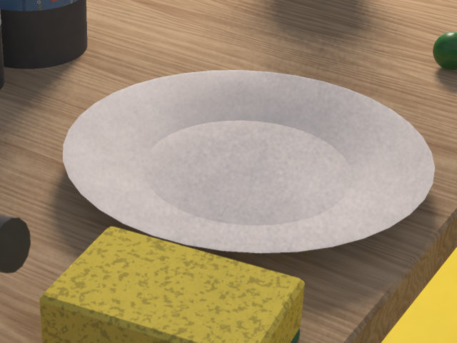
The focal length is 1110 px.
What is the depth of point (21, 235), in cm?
43.0
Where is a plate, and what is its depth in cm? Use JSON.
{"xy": [248, 161], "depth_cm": 61.5}
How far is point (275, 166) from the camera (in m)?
0.611
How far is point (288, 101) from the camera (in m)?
0.666
